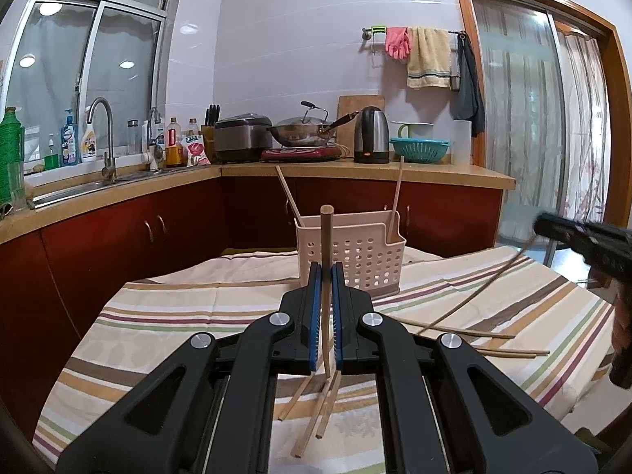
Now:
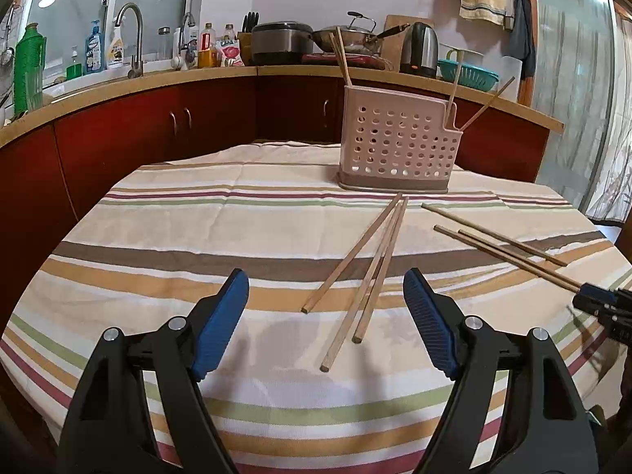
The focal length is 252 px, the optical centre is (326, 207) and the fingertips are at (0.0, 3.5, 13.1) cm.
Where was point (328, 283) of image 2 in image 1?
[295, 398]
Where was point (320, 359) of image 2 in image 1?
[294, 450]
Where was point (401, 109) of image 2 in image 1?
[345, 238]
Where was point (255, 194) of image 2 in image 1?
[232, 321]
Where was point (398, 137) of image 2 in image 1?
[345, 262]
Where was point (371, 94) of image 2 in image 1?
[316, 231]
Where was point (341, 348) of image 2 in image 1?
[308, 442]
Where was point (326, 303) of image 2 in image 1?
[295, 412]
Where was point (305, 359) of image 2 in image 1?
[284, 450]
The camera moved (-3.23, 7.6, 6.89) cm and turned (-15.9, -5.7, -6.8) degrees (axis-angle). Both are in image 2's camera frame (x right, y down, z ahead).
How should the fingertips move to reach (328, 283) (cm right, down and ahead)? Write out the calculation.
Match in image 1: (295, 398)
Lens distortion: too large to triangulate
Depth by eye ≈ 20.4 cm
Right of the camera ≈ 0.2 cm
Down from the camera ≈ 6.4 cm
Offset = (right, down, depth) - fingertips = (0.2, 6.4, 20.4) - (0.0, 3.5, 13.1) = (0.2, 2.9, 7.3) cm
Between the fingers? no
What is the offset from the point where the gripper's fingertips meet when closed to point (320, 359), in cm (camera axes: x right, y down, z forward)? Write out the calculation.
Match in image 1: (294, 450)
Lens distortion: too large to triangulate
Depth by eye ≈ 14.5 cm
Right of the camera ≈ -0.4 cm
Down from the camera ≈ 10.0 cm
Offset = (right, down, depth) - fingertips = (-0.4, 10.0, 14.5) - (0.0, 3.5, 13.1) = (-0.4, 6.5, 1.4) cm
Between the fingers? no
